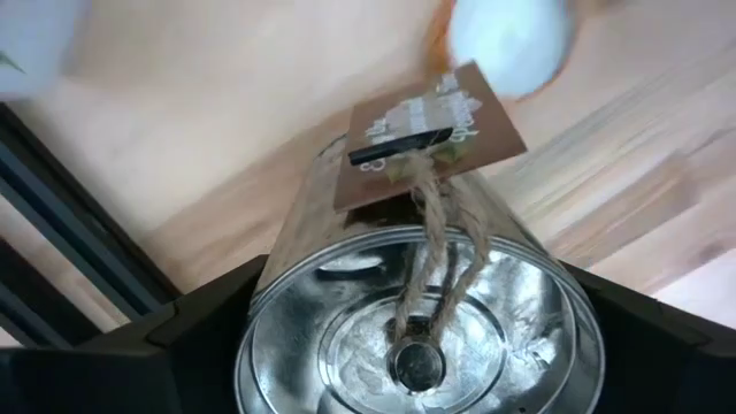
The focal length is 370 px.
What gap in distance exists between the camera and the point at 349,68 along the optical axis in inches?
7.91

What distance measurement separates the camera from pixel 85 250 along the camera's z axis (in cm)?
19.5

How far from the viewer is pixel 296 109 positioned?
20.4 cm

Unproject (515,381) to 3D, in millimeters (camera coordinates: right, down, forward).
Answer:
(34, 40, 87)

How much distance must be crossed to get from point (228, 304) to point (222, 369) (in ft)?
0.044

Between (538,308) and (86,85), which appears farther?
(86,85)

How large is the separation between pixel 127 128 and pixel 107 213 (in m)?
0.050

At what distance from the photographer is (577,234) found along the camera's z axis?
242 mm

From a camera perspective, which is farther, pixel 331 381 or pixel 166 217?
pixel 166 217

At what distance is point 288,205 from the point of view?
0.218m

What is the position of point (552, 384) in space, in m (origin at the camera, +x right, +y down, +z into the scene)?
(0.042, 0.040, 0.086)

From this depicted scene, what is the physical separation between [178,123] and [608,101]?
0.247 m

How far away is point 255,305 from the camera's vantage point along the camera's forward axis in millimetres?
78

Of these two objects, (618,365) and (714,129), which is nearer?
(618,365)

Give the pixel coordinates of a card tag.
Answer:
(428, 127)

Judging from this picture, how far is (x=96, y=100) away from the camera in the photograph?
0.193 m

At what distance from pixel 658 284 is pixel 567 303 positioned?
0.779 ft

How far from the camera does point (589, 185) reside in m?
0.233
